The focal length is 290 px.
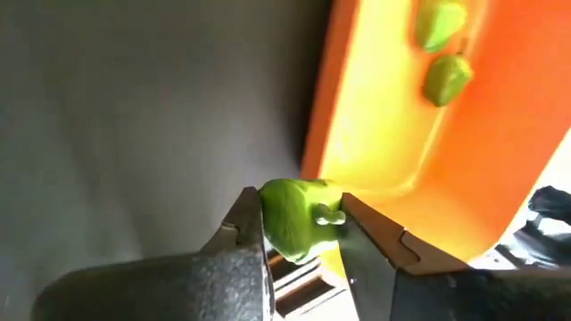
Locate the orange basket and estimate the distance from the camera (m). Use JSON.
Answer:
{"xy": [383, 134], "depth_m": 0.230}

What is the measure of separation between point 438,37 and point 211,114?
15.6 centimetres

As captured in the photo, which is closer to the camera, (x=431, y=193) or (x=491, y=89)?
(x=491, y=89)

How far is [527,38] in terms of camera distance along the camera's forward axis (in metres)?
0.18

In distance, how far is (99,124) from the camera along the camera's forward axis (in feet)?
0.56

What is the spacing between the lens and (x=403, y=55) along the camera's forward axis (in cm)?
20.3

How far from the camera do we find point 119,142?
0.18m

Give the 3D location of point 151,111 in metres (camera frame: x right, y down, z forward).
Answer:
(-0.082, -0.031, 0.176)

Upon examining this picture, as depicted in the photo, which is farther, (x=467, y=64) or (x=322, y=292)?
(x=322, y=292)

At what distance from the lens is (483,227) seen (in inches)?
8.55

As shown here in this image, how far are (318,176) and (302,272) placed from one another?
12.4cm

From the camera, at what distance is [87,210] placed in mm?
192

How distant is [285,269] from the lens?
0.26 m

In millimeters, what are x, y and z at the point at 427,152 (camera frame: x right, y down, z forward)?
(121, -8, 250)

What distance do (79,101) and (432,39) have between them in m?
0.22

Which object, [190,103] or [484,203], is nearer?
[190,103]

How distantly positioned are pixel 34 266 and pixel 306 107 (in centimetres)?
21.8

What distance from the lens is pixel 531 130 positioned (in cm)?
18.4
